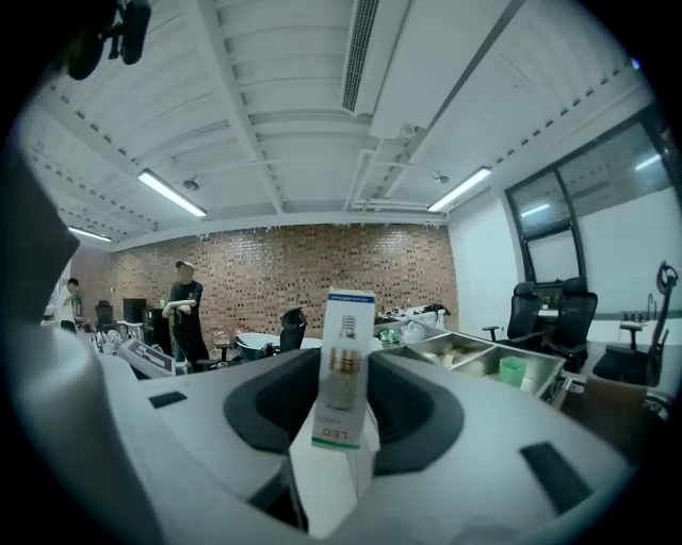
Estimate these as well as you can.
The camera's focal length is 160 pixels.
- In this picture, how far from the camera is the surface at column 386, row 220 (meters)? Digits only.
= 2.747
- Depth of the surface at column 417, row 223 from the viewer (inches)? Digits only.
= 112.6
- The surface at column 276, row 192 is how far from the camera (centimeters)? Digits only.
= 220.5
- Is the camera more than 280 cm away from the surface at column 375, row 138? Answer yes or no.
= No
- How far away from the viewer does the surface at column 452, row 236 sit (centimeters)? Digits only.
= 287.0
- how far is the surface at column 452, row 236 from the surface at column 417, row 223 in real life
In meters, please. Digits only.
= 0.846
